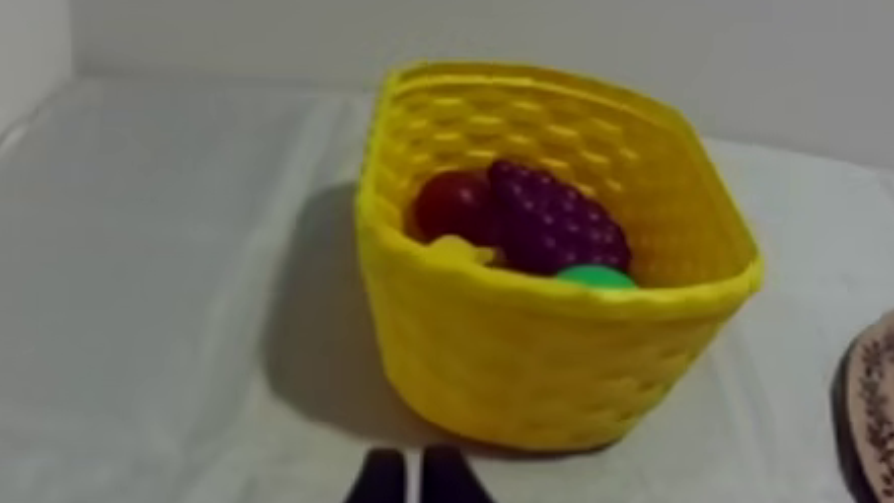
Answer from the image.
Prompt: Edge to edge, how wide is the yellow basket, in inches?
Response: Roughly 6.4 in.

